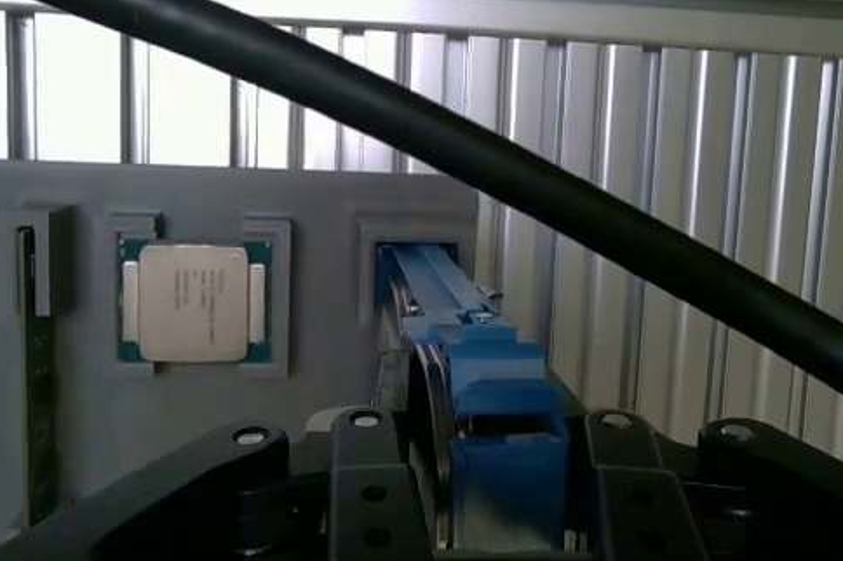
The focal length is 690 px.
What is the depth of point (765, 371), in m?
0.301
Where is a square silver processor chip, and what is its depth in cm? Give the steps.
Pixel: (192, 286)
Endpoints: (193, 244), (193, 361)
Span in pixels = 361 − 244 = 117 px
Actual span ≈ 4.3 cm
Depth = focal length × actual span ÷ span in pixels = 690 × 4.3 ÷ 117 = 25.4 cm
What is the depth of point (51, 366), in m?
0.247
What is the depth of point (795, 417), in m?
0.305
